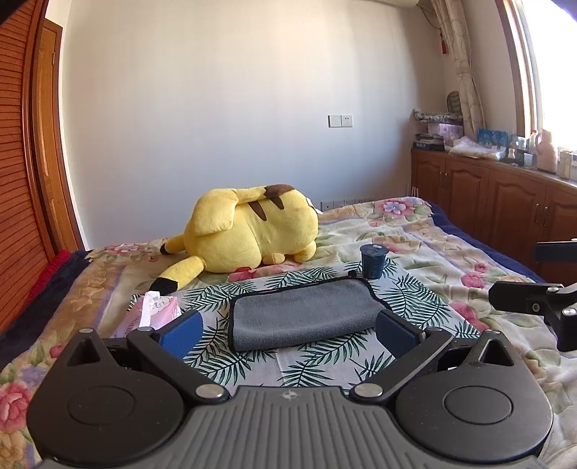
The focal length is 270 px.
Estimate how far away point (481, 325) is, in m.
0.430
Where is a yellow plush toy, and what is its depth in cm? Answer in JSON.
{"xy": [235, 228], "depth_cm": 69.3}
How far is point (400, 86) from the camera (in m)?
1.584
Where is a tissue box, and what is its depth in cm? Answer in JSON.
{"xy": [451, 132], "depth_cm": 146.5}
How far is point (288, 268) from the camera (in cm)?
72.6
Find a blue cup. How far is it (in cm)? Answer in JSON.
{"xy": [373, 254], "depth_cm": 58.5}
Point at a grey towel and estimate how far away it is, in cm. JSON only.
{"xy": [307, 313], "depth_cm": 49.3}
